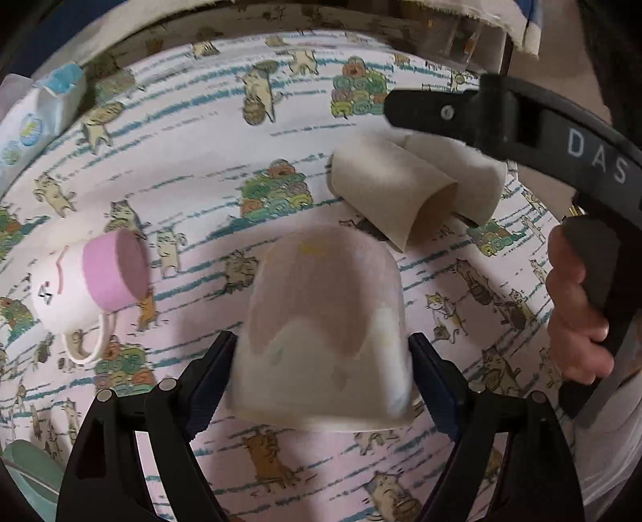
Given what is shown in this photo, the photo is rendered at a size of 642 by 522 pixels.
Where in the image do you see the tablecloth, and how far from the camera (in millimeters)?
(193,153), 165 millimeters

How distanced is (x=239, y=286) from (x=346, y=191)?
132mm

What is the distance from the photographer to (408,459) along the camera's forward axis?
0.380 feet

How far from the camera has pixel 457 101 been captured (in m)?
0.056

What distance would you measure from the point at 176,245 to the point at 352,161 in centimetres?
18.3

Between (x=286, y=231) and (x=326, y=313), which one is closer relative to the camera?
(x=326, y=313)

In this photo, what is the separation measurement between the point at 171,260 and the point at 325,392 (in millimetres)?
200

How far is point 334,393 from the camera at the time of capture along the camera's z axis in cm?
7.0

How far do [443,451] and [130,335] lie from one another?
0.255 metres

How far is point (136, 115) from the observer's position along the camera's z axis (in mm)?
116

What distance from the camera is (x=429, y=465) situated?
11.1cm

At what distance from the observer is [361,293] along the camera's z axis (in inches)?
3.44

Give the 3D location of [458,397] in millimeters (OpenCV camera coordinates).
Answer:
(43, 40, 61)

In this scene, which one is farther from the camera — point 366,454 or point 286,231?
point 286,231

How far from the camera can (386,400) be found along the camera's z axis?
7.2 centimetres

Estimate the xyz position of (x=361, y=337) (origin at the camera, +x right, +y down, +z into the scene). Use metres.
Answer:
(0.014, 0.023, 0.080)

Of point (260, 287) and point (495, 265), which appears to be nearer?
point (260, 287)

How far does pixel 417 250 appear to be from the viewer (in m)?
0.216

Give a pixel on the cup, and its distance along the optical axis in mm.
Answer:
(325, 329), 79 mm

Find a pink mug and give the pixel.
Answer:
(88, 285)
